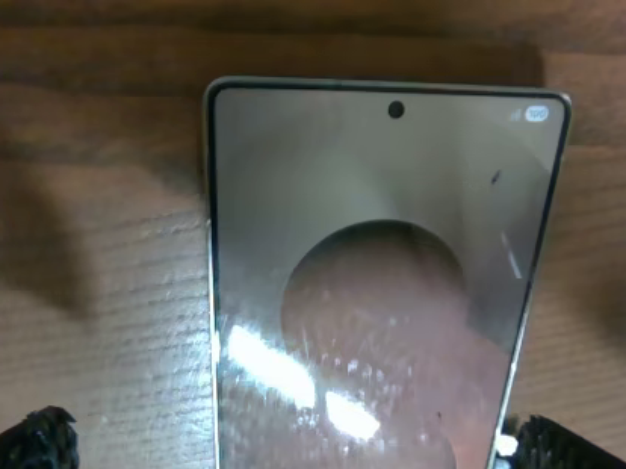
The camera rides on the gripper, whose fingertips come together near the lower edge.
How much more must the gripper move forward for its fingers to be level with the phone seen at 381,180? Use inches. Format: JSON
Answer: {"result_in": 1.3}
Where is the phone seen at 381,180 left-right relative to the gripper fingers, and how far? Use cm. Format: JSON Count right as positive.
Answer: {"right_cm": 1.9}
